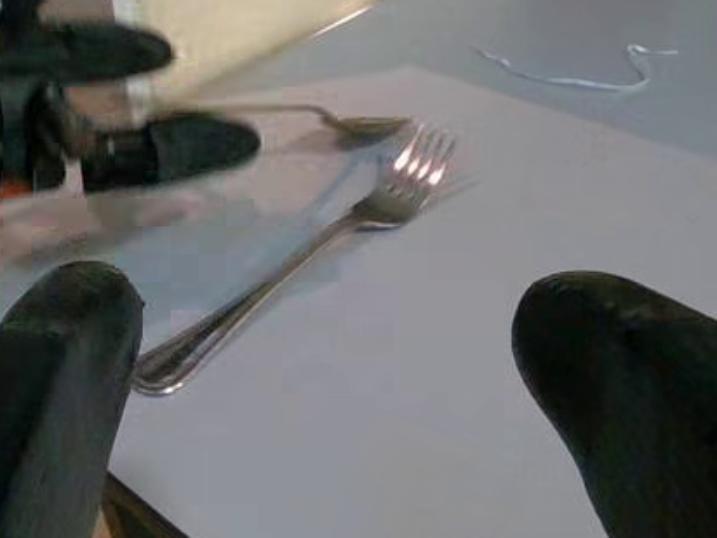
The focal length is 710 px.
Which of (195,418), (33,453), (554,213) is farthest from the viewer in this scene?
(554,213)

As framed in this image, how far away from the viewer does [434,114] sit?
1.282 ft

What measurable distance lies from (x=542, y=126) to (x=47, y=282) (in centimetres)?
33.4

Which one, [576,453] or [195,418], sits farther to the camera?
[195,418]

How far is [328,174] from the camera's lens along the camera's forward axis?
1.119 feet

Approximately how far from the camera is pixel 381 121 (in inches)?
14.85

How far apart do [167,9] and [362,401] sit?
0.842ft

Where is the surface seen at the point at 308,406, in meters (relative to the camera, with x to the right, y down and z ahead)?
(-0.017, 0.045, 0.234)

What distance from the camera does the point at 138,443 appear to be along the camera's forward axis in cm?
21.9

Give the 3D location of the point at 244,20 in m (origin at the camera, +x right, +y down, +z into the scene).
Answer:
(-0.071, -0.155, 0.430)

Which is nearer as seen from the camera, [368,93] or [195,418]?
[195,418]

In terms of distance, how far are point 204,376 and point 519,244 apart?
0.468 feet

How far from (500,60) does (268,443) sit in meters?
0.311

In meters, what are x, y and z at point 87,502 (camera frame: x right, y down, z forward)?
(-0.031, 0.027, 0.080)

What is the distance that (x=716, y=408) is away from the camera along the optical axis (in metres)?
0.071

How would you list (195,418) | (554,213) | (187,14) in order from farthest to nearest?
1. (187,14)
2. (554,213)
3. (195,418)

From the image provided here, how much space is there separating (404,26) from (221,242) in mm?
263

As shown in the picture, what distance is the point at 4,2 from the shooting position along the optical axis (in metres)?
0.201

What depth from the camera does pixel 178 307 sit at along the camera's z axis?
0.267m

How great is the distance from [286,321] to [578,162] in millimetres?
177

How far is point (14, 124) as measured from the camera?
8.57 inches

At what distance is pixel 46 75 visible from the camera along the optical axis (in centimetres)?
22.4

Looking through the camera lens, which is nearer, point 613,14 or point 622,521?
point 622,521
